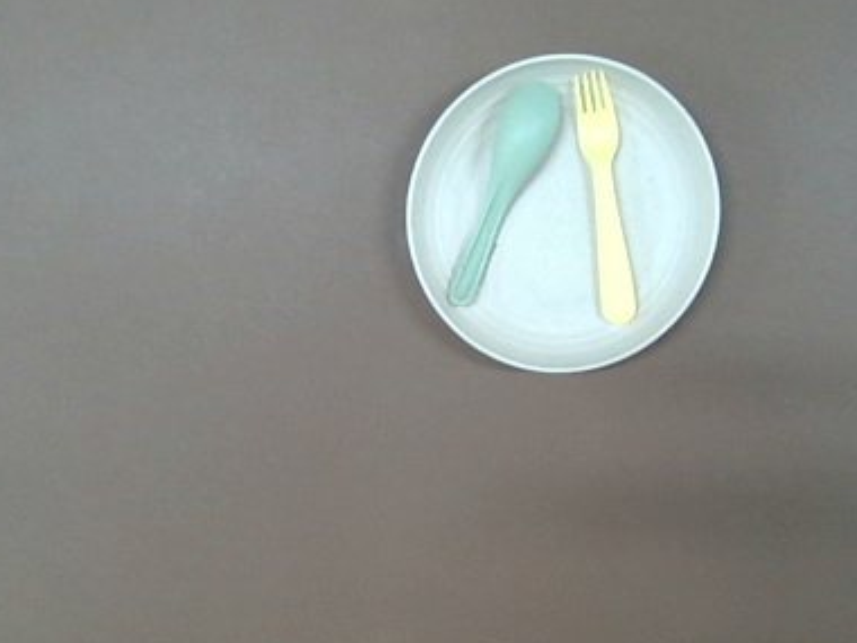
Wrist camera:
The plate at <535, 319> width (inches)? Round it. 8 inches or so.
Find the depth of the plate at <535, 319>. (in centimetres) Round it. Depth: 59 centimetres.
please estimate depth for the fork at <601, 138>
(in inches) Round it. Approximately 22 inches.
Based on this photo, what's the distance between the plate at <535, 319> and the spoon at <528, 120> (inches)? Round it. Around 5 inches.
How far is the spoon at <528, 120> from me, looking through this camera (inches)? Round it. It's about 22 inches away.
